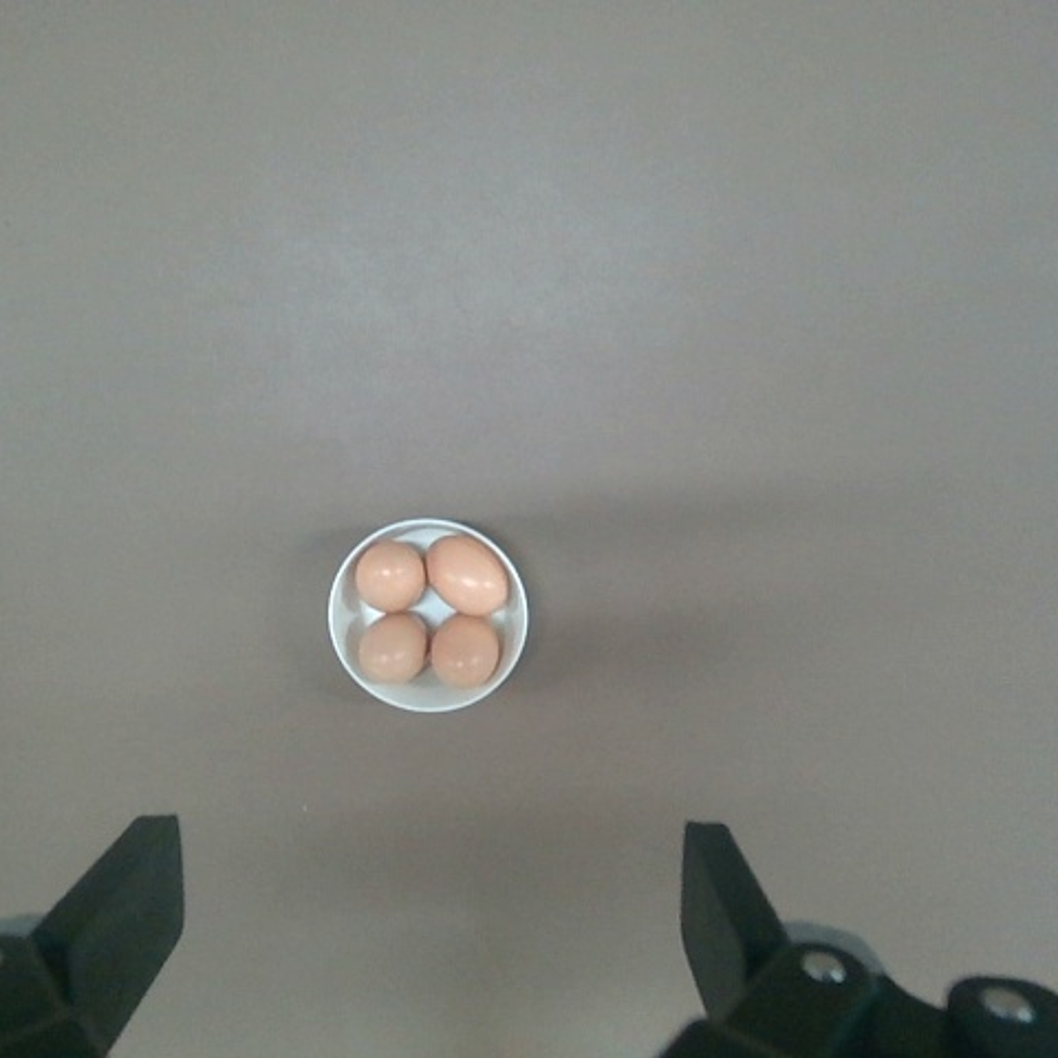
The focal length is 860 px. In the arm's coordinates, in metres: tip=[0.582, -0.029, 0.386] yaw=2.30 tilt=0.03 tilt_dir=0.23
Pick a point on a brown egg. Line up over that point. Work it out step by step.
Brown egg: at (463, 567)
Going straight down, the gripper lands at: (481, 549)
Error right in the image ≈ -0.011 m
Error up in the image ≈ -0.011 m
Image right, in the arm's axes = (cos(yaw), sin(yaw)) = (cos(2.30), sin(2.30)) = (-0.666, 0.746)
Image up, in the arm's axes = (-sin(yaw), cos(yaw)) = (-0.746, -0.666)
Move = error right × image right + error up × image up = -0.011 × (-0.666, 0.746) + (-0.011) × (-0.746, -0.666) = (0.016, -0.001) m
New position = tip + move = (0.582, -0.029) + (0.016, -0.001) = (0.598, -0.030) m
Length of the move = √(0.016² + (-0.001)²) = 0.016 m
Already lined up (within 0.02 m)? 0.016 < 0.02, so yes
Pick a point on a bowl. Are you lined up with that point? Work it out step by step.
Bowl: at (426, 693)
Going straight down, the gripper lands at: (481, 549)
Error right in the image ≈ -0.035 m
Error up in the image ≈ -0.088 m
Image right, in the arm's axes = (cos(yaw), sin(yaw)) = (cos(2.30), sin(2.30)) = (-0.666, 0.746)
Image up, in the arm's axes = (-sin(yaw), cos(yaw)) = (-0.746, -0.666)
Move = error right × image right + error up × image up = -0.035 × (-0.666, 0.746) + (-0.088) × (-0.746, -0.666) = (0.089, 0.032) m
New position = tip + move = (0.582, -0.029) + (0.089, 0.032) = (0.671, 0.003) m
Length of the move = √(0.089² + 0.032²) = 0.095 m
Lined up (within 0.02 m)? 0.095 ≥ 0.02, so no
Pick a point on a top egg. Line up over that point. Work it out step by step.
Top egg: at (391, 578)
Going straight down, the gripper lands at: (481, 549)
Error right in the image ≈ -0.053 m
Error up in the image ≈ -0.014 m
Image right, in the arm's axes = (cos(yaw), sin(yaw)) = (cos(2.30), sin(2.30)) = (-0.666, 0.746)
Image up, in the arm's axes = (-sin(yaw), cos(yaw)) = (-0.746, -0.666)
Move = error right × image right + error up × image up = -0.053 × (-0.666, 0.746) + (-0.014) × (-0.746, -0.666) = (0.046, -0.030) m
New position = tip + move = (0.582, -0.029) + (0.046, -0.030) = (0.628, -0.059) m
Length of the move = √(0.046² + (-0.030)²) = 0.055 m
Already lined up (within 0.02 m)? 0.055 ≥ 0.02, so no
